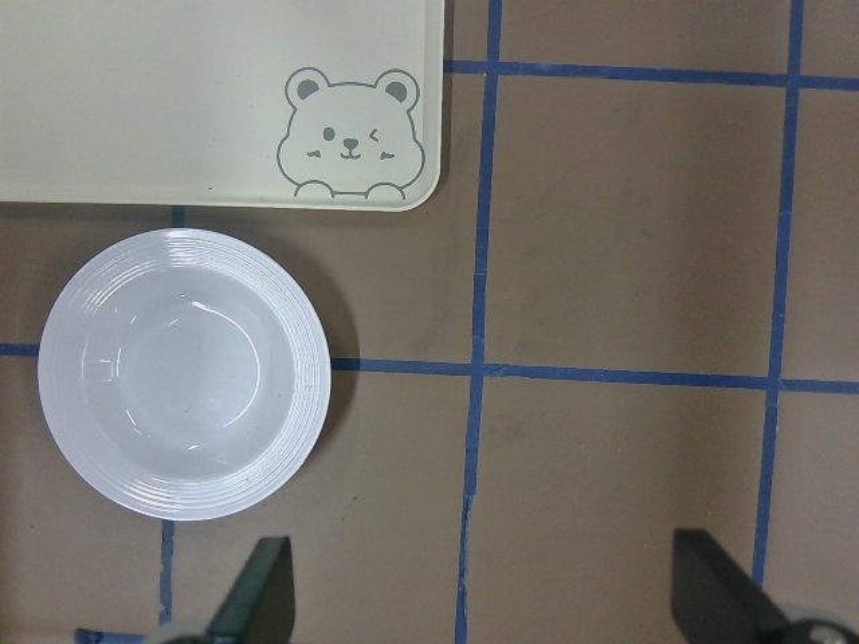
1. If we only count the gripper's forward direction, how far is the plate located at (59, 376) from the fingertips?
Roughly 12.4 inches.
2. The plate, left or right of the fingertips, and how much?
Left: 11.7 inches.
